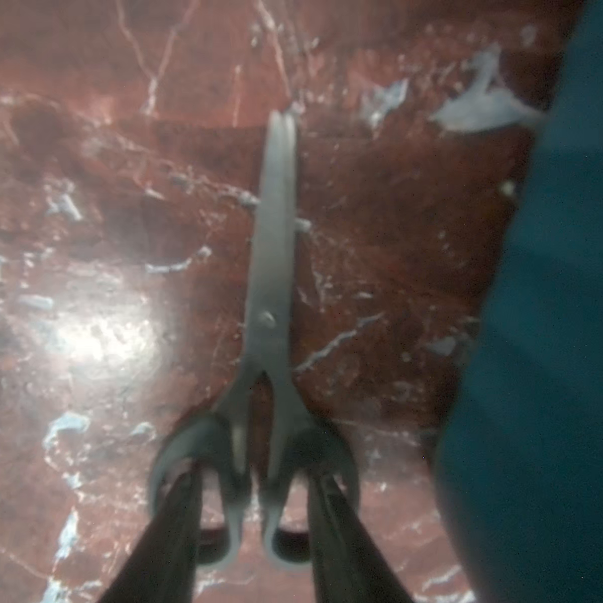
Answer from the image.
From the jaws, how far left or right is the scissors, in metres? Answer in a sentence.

The left/right displacement of the scissors relative to the tool tip is 0.013 m left.

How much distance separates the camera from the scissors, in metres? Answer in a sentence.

The picture puts the scissors at a depth of 0.092 m.

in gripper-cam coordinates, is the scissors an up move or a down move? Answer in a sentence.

As shown by the wrist cam, the gripper reaches the scissors in aim by moving up.

